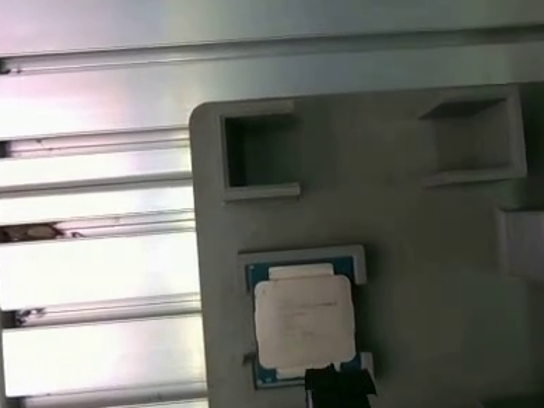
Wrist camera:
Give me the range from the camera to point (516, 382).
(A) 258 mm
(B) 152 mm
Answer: (A)
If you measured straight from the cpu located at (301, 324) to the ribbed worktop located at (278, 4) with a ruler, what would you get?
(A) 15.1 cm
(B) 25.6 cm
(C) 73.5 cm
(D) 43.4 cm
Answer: (A)
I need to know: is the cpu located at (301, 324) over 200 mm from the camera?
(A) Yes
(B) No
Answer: (A)
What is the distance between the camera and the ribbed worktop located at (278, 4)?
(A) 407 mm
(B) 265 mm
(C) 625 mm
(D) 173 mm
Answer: (B)
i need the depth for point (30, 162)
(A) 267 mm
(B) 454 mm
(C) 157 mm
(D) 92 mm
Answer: (A)
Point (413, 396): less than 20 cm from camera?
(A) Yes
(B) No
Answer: (B)
